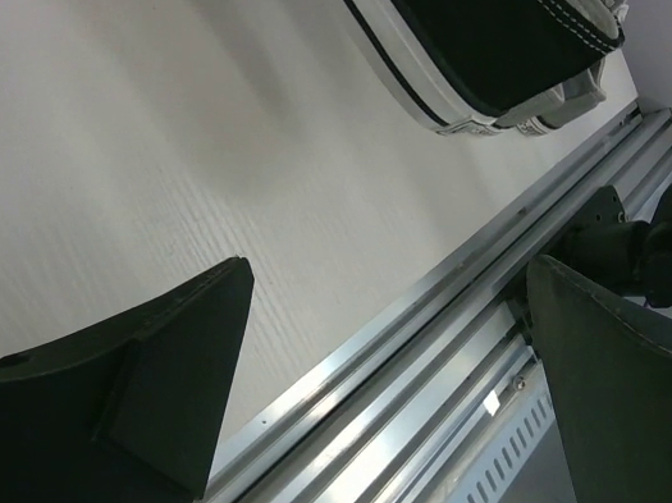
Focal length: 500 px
The gap between the jaw tips and the black sneaker is about 96 mm.
